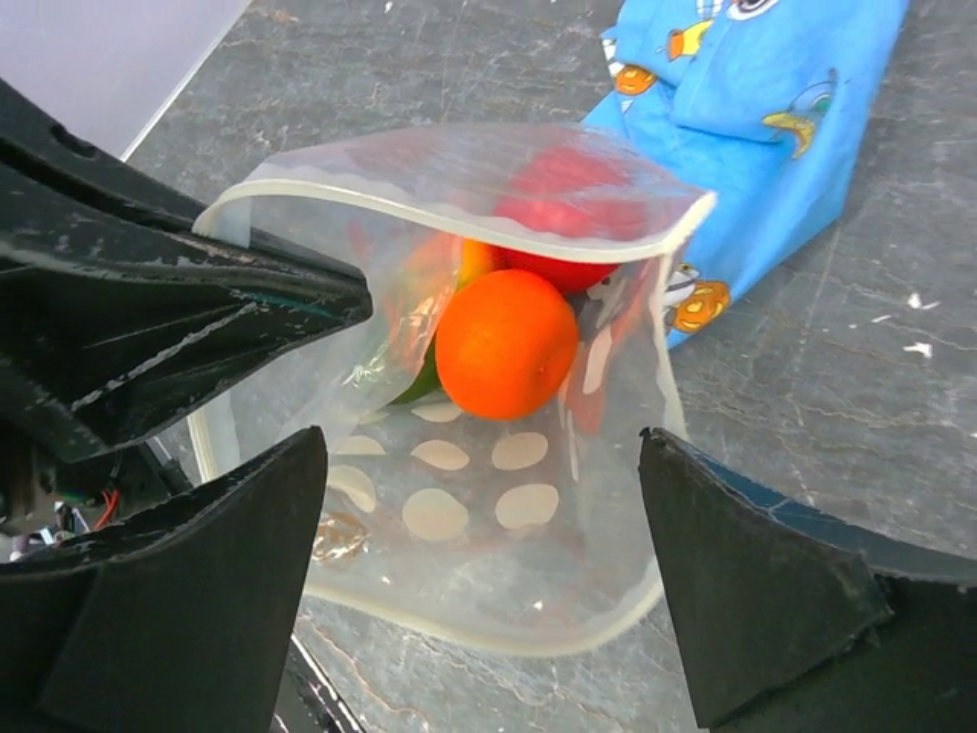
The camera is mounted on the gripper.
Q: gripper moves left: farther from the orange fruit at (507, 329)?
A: yes
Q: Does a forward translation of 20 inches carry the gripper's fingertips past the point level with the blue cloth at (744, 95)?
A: yes
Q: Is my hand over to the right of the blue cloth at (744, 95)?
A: no
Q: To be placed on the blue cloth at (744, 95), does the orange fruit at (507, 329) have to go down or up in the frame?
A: up
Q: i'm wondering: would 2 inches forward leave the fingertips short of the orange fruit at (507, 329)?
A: yes
